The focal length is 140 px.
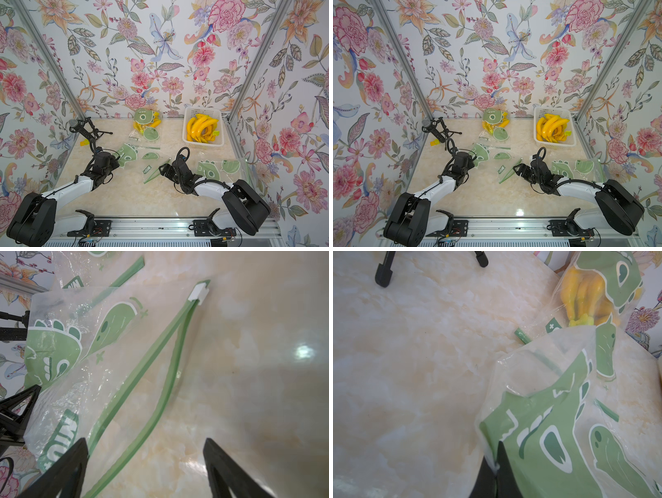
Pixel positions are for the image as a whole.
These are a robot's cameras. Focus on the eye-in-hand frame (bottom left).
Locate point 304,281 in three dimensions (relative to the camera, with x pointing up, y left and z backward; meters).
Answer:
(0.053, -0.084, -0.093)

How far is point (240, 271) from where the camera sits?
0.113 metres

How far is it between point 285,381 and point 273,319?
3.9 cm

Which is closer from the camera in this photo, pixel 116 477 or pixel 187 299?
pixel 187 299

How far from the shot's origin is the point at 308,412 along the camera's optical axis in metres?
0.094

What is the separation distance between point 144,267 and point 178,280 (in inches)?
2.53

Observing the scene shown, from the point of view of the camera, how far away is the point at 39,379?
24.8cm

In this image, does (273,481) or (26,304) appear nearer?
(273,481)

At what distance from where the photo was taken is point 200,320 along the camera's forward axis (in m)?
0.132

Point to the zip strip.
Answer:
[138, 370]

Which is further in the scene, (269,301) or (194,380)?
(194,380)

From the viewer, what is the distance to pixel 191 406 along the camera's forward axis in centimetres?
13.8

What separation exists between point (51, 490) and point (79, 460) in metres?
0.023

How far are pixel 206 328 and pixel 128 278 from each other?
0.148 metres

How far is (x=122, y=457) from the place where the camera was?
20.6cm

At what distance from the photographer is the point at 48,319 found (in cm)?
22.4

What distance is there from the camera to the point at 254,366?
0.109m

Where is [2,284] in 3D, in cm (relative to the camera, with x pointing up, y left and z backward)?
(34.4, 66.4, -47.4)
